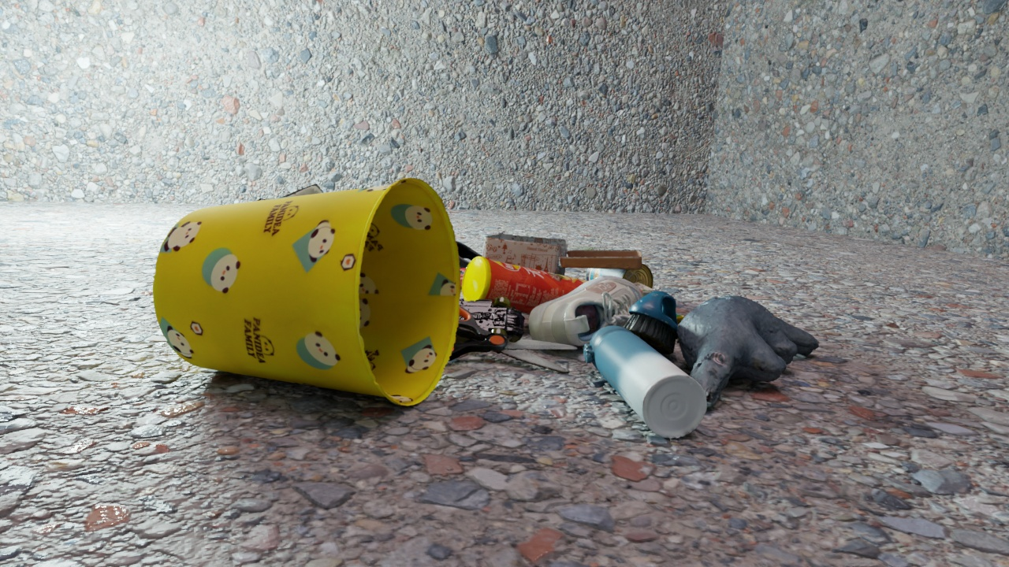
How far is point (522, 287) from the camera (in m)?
1.036
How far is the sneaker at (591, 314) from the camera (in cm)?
102.0
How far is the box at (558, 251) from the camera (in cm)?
123.2
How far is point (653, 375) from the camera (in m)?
0.747
